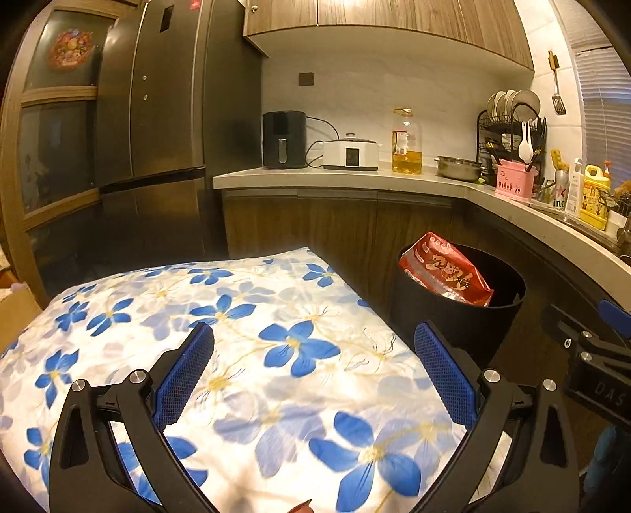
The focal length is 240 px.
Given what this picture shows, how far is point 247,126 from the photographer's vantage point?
1.129 meters

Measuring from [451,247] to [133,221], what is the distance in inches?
47.01

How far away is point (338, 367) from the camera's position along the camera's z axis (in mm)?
255

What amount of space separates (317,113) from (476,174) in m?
0.937

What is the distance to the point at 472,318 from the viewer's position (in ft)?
0.789

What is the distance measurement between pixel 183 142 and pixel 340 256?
0.749m

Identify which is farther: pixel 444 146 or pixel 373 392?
pixel 444 146

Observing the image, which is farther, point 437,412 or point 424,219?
point 424,219

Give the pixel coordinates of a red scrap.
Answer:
(300, 507)

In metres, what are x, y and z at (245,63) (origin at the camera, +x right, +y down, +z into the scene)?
(-0.353, -1.013, 0.930)

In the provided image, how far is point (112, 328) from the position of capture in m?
0.273

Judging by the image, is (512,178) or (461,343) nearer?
(461,343)

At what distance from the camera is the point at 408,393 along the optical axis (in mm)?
218

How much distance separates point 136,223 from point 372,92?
1.405 metres

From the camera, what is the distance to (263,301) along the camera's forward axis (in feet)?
1.240

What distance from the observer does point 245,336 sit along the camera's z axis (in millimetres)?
294

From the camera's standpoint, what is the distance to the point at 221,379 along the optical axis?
23.1 centimetres

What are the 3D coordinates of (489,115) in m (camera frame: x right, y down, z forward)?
(0.950, -0.773, 0.888)

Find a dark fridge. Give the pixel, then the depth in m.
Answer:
[150,130], 0.710 m

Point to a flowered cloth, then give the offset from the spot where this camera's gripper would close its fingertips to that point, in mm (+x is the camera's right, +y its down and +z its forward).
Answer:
(237,347), offset (-94, 75, 145)
